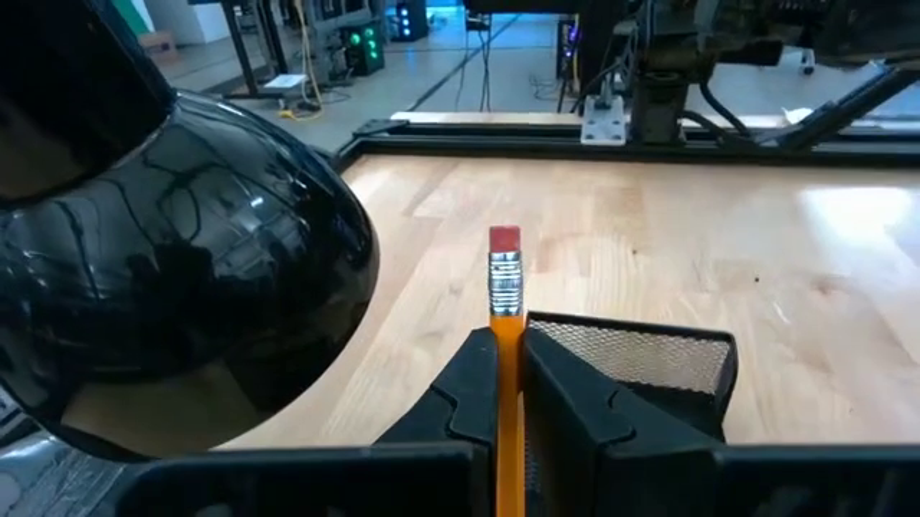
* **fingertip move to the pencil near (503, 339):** 1 mm left, 5 mm up and 6 mm back
